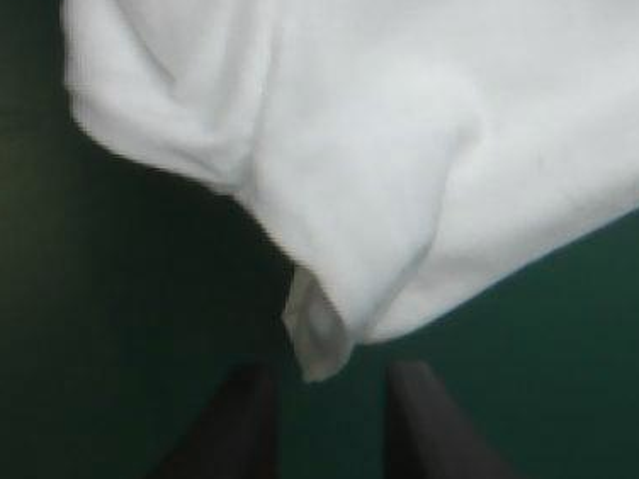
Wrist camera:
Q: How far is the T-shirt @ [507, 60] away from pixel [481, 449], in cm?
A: around 8.6 centimeters
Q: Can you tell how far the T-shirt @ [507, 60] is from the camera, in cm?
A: around 15.6 centimeters
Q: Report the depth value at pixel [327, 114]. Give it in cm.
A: around 13.6 centimeters
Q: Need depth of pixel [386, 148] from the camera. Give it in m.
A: around 0.140 meters
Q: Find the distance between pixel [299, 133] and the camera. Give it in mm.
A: around 133 millimeters
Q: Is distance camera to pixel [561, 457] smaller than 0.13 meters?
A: no
